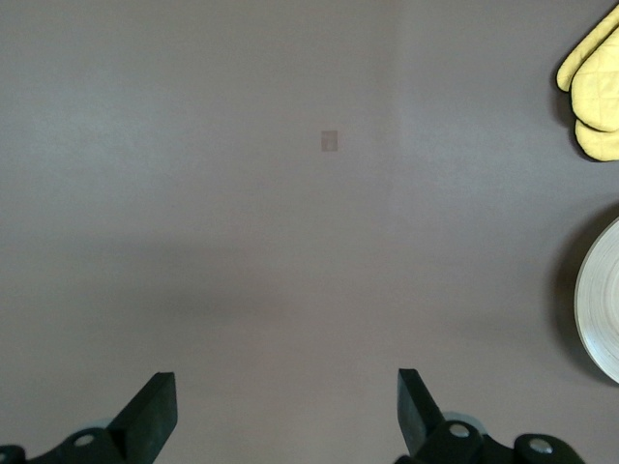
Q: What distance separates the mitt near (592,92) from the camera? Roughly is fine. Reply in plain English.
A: I'd estimate 49 cm.
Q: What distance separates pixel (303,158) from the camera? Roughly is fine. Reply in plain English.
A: I'd estimate 54 cm.
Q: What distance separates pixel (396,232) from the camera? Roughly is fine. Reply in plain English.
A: I'd estimate 55 cm.
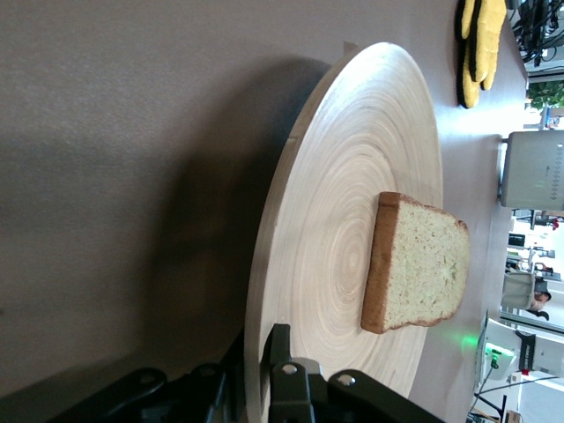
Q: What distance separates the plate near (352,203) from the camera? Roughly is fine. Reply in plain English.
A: I'd estimate 25 cm.
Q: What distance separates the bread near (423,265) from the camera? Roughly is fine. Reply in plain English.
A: I'd estimate 30 cm.
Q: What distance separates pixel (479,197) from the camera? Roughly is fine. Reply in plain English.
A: I'd estimate 83 cm.
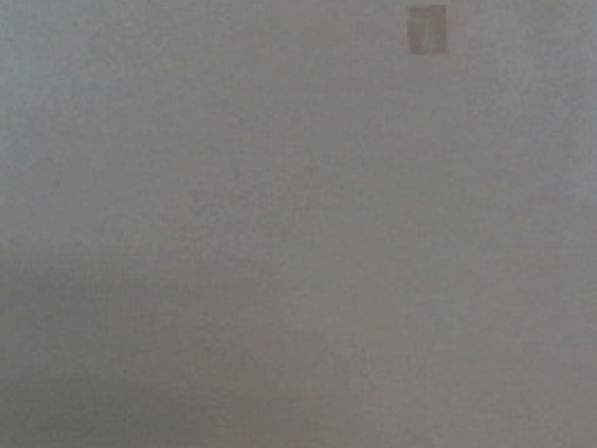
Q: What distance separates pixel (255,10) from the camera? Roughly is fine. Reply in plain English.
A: I'd estimate 55 cm.
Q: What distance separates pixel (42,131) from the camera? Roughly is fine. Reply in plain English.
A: I'd estimate 57 cm.
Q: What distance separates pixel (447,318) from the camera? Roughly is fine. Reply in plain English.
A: I'd estimate 55 cm.
